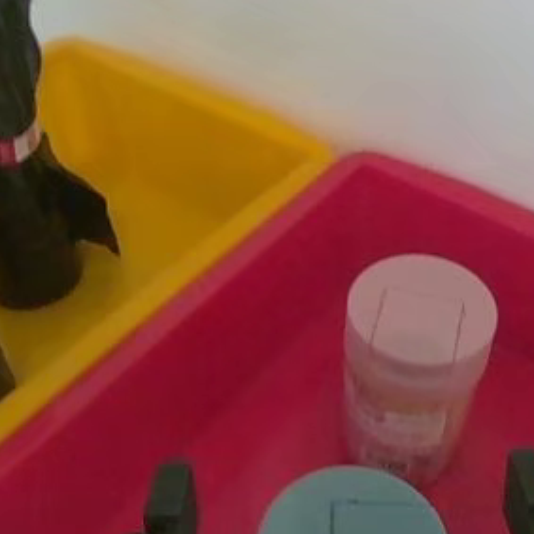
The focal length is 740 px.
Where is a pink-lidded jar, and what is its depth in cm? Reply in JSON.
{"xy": [419, 312], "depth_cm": 24.4}
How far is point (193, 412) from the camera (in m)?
0.291
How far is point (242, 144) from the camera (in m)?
0.351
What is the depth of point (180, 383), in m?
0.274
